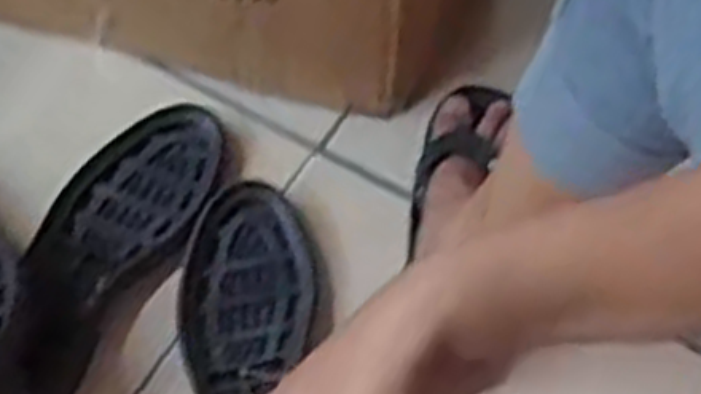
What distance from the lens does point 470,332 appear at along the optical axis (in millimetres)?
375

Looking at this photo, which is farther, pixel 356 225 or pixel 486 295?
pixel 356 225

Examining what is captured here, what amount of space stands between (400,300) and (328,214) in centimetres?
50.2

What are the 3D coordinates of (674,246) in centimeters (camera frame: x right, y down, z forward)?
(9.8, 1.5, 36.2)

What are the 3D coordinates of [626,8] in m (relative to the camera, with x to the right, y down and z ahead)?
(0.122, -0.083, 0.524)

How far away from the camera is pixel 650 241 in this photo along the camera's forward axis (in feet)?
1.190

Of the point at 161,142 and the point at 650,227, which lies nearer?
the point at 650,227

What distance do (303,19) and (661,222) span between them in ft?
1.717

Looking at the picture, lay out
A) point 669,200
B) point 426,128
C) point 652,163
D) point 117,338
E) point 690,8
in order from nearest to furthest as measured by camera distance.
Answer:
point 669,200
point 690,8
point 652,163
point 117,338
point 426,128

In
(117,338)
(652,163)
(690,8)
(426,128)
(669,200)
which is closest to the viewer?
(669,200)

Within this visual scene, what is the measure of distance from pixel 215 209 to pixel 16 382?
0.212 m

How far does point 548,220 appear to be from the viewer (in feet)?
1.213

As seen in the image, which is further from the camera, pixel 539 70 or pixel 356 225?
pixel 356 225

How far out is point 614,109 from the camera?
0.563 meters

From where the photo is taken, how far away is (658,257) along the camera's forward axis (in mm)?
364

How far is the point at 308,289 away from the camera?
0.841 m

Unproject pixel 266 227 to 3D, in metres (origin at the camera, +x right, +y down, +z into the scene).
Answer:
(-0.060, 0.022, 0.862)

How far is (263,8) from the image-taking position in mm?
850

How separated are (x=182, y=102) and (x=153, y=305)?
16.2cm

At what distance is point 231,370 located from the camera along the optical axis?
2.642ft

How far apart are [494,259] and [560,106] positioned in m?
0.234

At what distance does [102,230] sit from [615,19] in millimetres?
470

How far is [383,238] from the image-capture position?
0.860 meters
